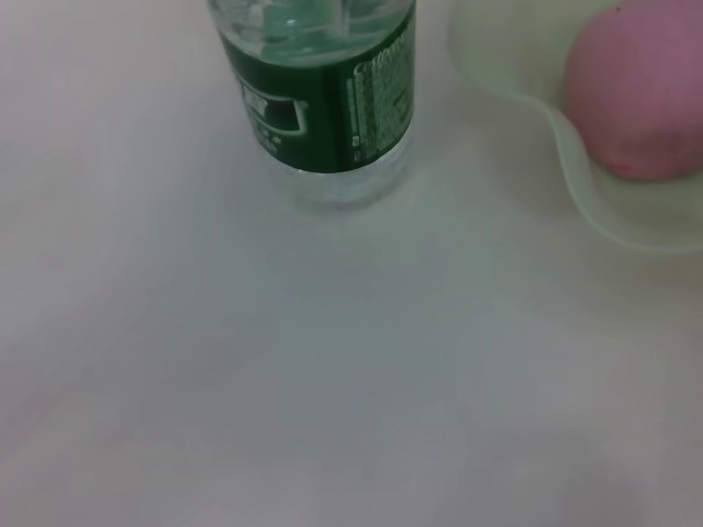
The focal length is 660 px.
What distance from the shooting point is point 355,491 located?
215 mm

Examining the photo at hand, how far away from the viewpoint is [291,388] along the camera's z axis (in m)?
0.23

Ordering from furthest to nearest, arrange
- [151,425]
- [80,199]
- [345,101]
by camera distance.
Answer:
[80,199] → [151,425] → [345,101]

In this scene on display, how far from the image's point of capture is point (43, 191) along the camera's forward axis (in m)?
0.27

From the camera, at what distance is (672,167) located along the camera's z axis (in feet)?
0.77

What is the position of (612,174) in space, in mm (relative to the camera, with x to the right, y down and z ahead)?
(94, -34, 249)

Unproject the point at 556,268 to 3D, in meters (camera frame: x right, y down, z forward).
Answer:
(0.072, 0.001, 0.242)

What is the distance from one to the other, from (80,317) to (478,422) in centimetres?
14.7

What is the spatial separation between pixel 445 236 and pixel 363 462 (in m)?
0.09

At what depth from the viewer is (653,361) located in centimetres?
22.6

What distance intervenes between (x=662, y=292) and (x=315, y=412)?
0.13 metres

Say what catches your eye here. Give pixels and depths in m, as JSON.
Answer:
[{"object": "bottle", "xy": [324, 99], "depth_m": 0.196}, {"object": "peach", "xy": [648, 99], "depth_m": 0.218}]

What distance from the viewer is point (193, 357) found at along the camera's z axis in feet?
0.78

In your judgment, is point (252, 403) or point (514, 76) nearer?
point (252, 403)

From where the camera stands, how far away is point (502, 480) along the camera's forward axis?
214 millimetres

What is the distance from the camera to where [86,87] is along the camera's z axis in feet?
0.95

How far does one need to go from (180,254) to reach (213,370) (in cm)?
4.9
